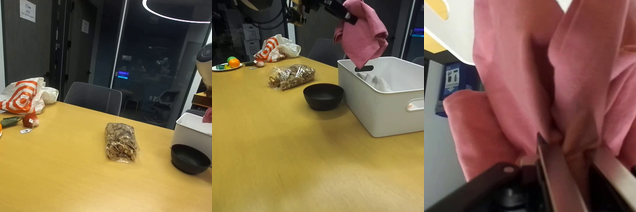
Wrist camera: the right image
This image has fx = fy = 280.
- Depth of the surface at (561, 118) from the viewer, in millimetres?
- 134 mm
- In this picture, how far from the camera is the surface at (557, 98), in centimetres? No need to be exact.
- 13 cm
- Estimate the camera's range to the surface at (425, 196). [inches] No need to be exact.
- 134 in
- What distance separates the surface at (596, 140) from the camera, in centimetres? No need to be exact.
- 13 cm
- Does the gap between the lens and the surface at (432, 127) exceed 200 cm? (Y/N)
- Y
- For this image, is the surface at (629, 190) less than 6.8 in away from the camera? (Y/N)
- Y
